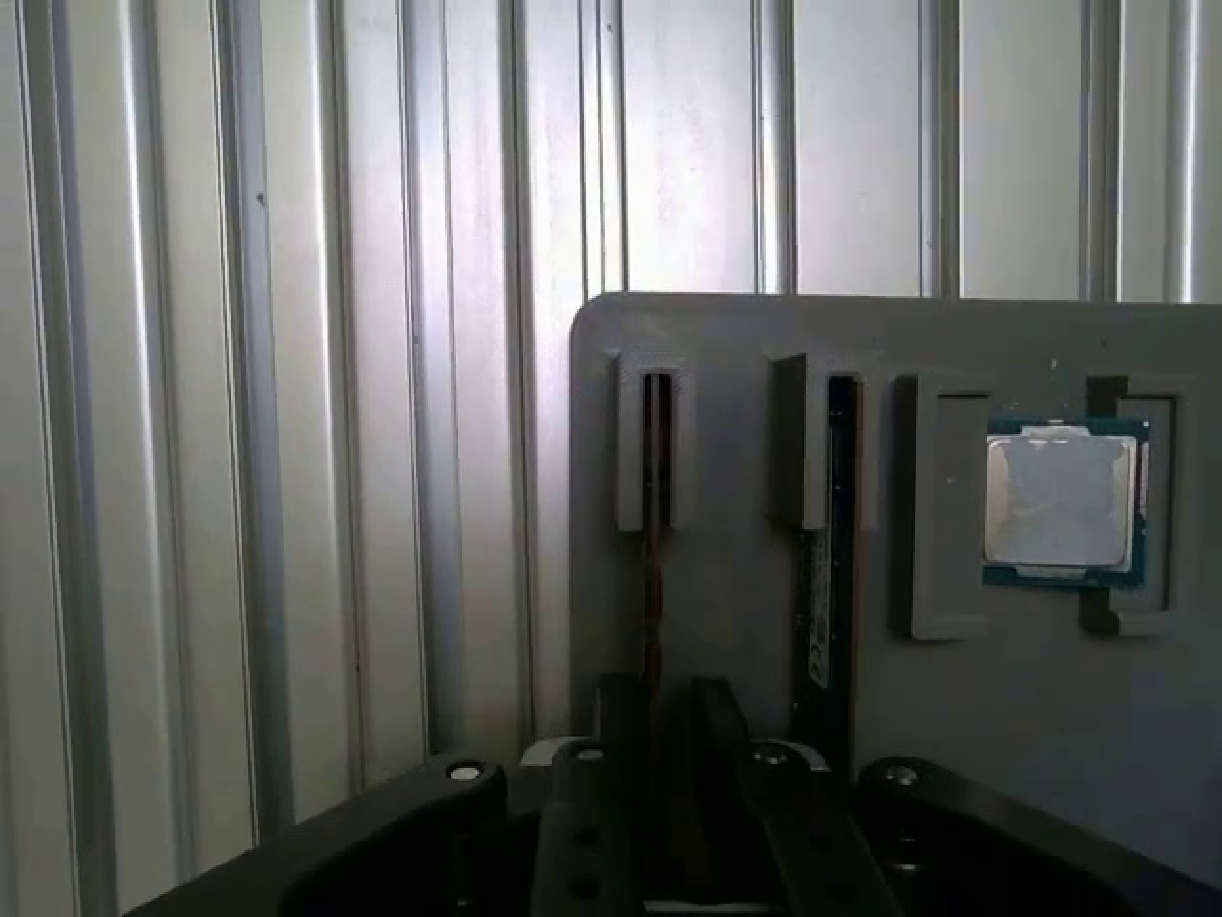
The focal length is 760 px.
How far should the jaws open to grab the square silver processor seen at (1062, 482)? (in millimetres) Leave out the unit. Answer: 31
